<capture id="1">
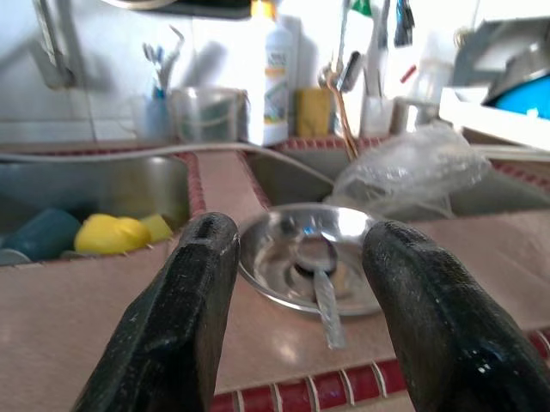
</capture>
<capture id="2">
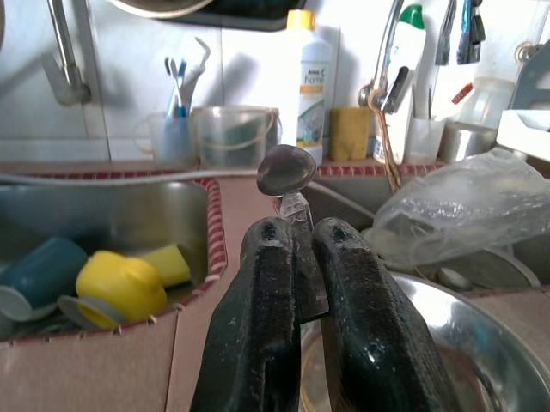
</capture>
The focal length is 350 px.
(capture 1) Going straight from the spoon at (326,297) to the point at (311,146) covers 18 in.
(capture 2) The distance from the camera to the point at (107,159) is 22 in.
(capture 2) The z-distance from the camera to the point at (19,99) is 20 in.
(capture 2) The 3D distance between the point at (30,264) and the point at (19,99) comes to 10 in.
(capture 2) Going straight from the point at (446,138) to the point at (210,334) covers 26 in.
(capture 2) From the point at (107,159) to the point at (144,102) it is 4 in.
